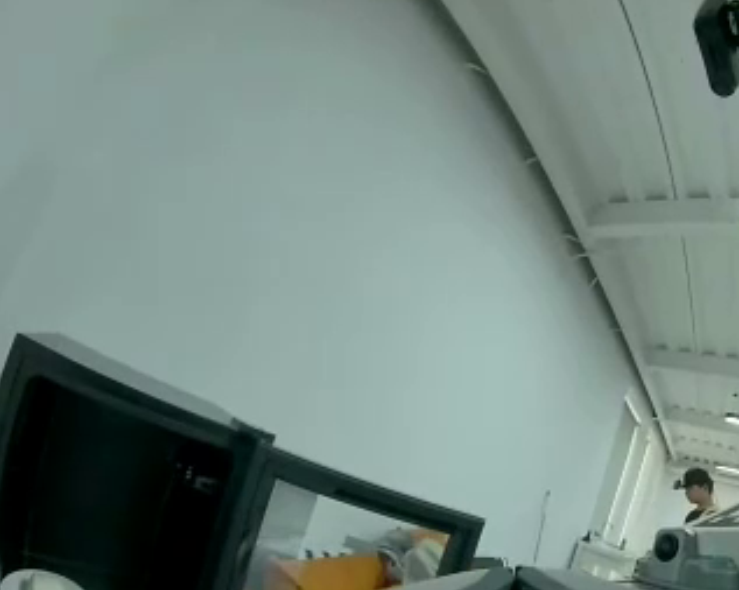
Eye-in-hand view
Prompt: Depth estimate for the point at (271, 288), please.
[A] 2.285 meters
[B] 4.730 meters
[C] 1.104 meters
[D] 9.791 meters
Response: [C] 1.104 meters

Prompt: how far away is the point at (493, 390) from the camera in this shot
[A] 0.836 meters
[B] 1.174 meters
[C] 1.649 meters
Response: [C] 1.649 meters

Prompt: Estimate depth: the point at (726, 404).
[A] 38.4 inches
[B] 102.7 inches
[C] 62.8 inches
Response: [B] 102.7 inches

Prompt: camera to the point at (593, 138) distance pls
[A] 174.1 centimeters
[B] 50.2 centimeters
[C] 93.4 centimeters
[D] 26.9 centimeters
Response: [A] 174.1 centimeters

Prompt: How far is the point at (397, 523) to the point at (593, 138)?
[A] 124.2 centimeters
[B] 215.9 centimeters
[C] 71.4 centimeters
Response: [B] 215.9 centimeters

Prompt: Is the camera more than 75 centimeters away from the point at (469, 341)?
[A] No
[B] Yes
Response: [B] Yes

